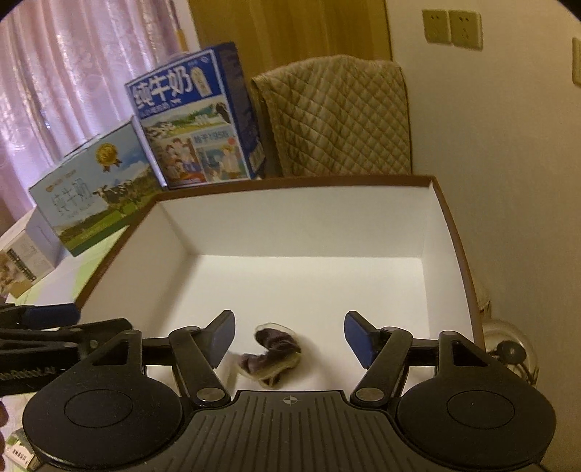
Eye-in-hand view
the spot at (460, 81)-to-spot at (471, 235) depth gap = 180 mm
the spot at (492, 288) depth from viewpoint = 590 mm
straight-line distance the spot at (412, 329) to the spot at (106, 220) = 595 mm
